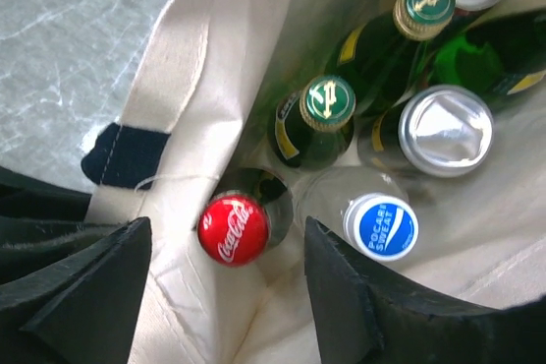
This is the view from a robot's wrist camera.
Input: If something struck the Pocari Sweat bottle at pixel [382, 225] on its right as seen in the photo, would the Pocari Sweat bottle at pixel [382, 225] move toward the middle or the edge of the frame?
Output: the middle
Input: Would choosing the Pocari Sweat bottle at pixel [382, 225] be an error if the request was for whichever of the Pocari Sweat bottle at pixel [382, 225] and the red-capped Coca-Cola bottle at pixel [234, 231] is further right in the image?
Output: no
